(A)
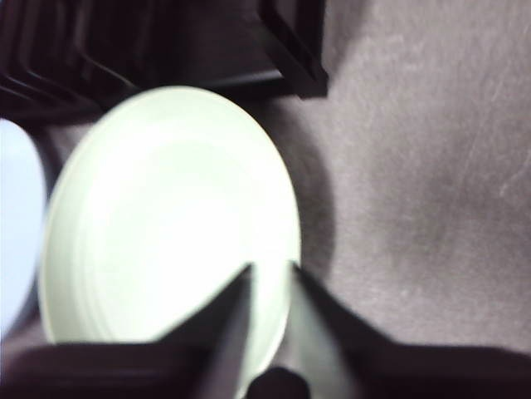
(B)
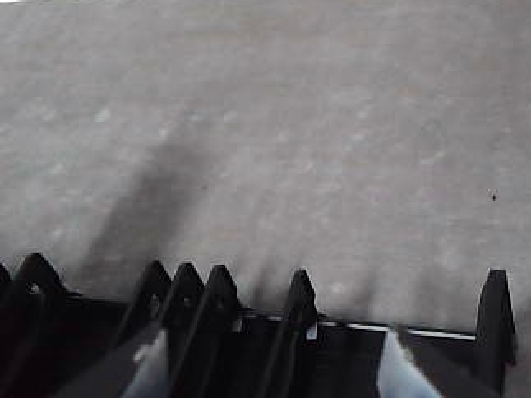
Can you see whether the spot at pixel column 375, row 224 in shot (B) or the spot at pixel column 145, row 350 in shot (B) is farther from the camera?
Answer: The spot at pixel column 375, row 224 in shot (B).
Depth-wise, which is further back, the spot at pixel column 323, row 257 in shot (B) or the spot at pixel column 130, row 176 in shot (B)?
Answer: The spot at pixel column 130, row 176 in shot (B).
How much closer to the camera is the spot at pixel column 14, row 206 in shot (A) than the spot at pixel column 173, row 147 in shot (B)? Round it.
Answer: 30 centimetres.
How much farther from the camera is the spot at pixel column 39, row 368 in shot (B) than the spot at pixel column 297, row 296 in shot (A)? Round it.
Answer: 40 centimetres.
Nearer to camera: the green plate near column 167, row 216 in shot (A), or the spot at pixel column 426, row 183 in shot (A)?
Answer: The spot at pixel column 426, row 183 in shot (A).
